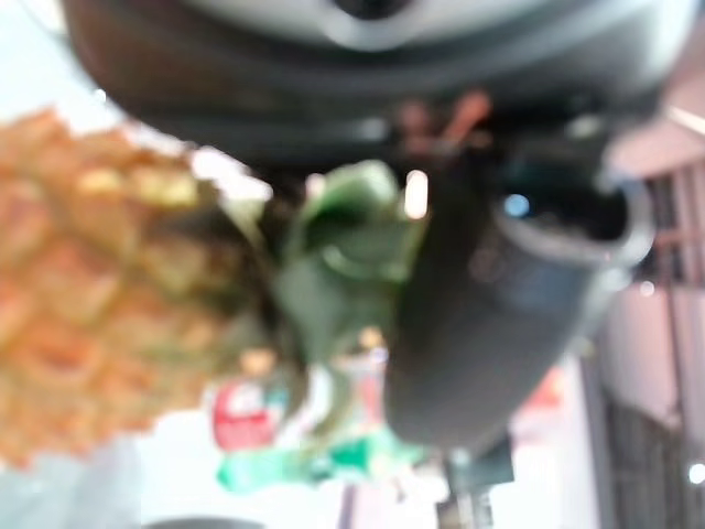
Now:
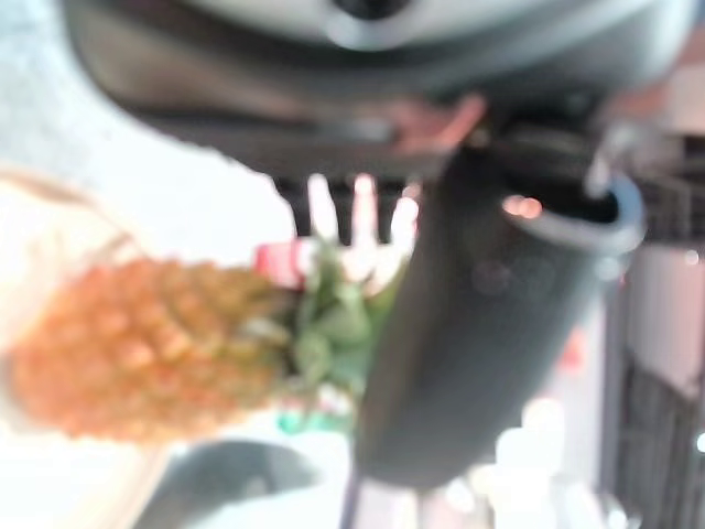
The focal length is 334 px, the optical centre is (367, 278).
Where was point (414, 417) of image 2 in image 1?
moved
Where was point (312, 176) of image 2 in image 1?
on the gripper
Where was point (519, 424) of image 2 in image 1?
on the gripper
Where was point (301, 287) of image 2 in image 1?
moved
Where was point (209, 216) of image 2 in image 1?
hidden
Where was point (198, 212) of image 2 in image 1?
hidden
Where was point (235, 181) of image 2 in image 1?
hidden
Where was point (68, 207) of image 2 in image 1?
out of view
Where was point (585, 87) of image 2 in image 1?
on the gripper
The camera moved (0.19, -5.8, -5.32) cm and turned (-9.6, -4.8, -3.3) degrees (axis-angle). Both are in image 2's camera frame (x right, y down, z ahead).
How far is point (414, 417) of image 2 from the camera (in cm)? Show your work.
Match in image 1: it moved, so can't triangulate
Estimated depth ≈ 6.7 cm
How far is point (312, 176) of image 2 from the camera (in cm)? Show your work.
Match in image 1: it moves with the camera, so can't triangulate
Estimated depth ≈ 7.3 cm
